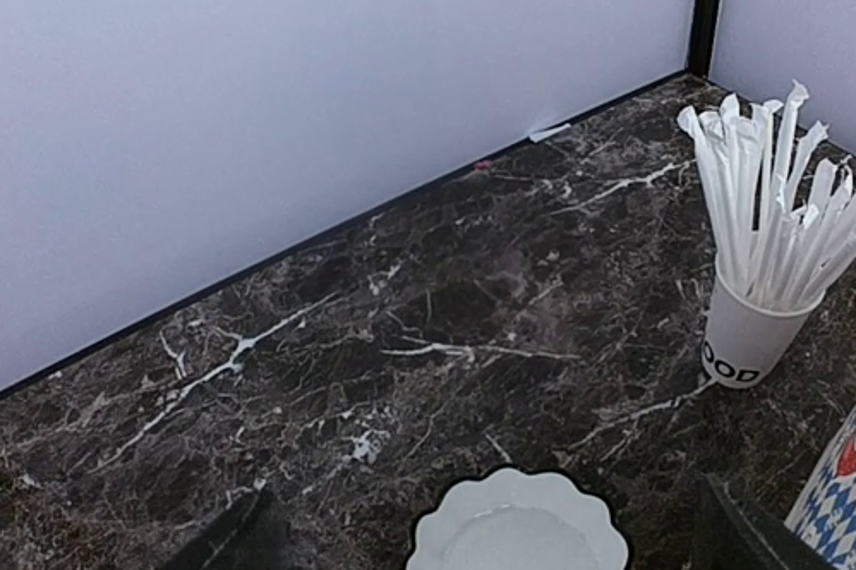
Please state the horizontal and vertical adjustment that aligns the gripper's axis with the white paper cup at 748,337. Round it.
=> right 19 centimeters and down 16 centimeters
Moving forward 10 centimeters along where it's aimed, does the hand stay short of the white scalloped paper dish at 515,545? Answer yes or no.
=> yes
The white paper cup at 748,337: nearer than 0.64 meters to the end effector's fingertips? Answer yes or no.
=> yes
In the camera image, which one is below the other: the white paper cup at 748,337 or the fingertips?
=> the fingertips
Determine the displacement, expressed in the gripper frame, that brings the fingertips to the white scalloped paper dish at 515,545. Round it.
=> right 2 centimeters, down 26 centimeters and forward 17 centimeters
